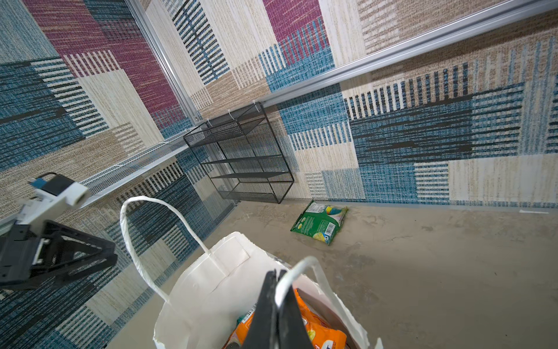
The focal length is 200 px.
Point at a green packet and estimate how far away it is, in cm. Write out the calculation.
Position in the image: (318, 223)
Opposite edges: (312, 237), (324, 204)
Size in the image = sqrt((324 - 312)**2 + (237 - 204)**2) = 35 px
Physical size ~ 10.7 cm
Distance from the camera = focal length * physical size / size in the image = 200 * 10.7 / 35 = 61.1 cm
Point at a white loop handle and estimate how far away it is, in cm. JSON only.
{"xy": [291, 275], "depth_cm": 8.8}
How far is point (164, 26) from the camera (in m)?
0.716
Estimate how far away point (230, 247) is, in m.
0.288
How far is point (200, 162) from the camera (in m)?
0.892
